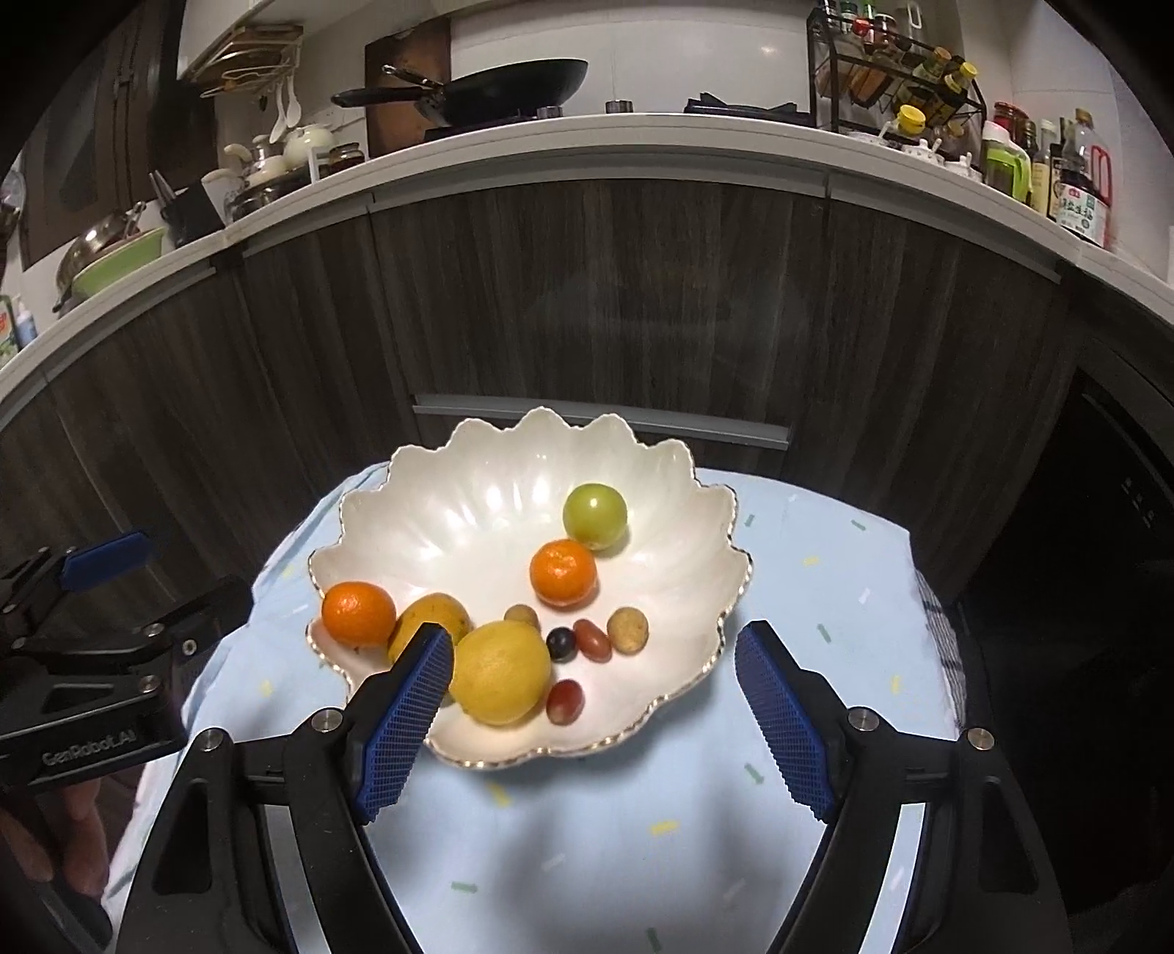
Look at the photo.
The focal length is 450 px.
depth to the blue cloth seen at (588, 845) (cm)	19.1
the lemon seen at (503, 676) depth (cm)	21.7
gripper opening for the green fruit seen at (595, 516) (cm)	4.6
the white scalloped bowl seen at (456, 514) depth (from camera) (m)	0.363
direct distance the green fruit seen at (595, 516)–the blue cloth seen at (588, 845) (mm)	213
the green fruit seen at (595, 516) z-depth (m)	0.316
